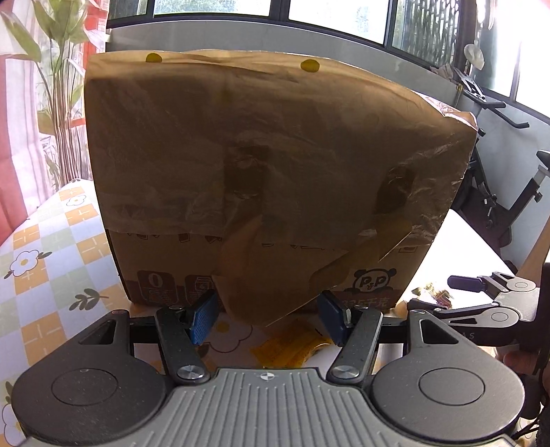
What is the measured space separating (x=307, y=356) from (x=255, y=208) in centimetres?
13.8

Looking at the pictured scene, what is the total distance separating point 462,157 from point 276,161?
0.498 ft

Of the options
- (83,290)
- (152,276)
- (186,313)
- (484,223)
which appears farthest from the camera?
(484,223)

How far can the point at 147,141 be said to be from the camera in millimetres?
145

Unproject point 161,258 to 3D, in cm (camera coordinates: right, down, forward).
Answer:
(-9.2, 2.8, 19.8)

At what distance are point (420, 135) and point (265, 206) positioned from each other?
119 mm

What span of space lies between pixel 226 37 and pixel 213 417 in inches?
57.17

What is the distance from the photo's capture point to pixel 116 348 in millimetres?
62

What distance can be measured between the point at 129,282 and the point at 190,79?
18.3cm

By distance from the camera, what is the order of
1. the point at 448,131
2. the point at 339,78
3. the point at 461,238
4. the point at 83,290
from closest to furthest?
the point at 339,78
the point at 448,131
the point at 83,290
the point at 461,238

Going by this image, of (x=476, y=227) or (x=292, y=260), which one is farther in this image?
(x=476, y=227)

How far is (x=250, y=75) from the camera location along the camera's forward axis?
12.6cm

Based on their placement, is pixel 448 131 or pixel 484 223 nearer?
pixel 448 131

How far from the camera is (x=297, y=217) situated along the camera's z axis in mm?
183

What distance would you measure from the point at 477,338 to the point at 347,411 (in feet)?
0.66

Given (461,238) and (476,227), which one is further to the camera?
(476,227)

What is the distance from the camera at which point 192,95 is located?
0.13 metres

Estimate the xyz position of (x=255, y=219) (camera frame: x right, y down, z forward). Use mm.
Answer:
(-14, -3, 181)

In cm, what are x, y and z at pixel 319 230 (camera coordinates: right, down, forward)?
(3.2, 0.5, 19.0)

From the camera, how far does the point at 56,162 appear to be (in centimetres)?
42.5

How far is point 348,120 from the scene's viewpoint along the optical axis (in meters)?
0.14

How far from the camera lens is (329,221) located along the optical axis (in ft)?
0.61

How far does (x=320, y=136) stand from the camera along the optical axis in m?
0.15
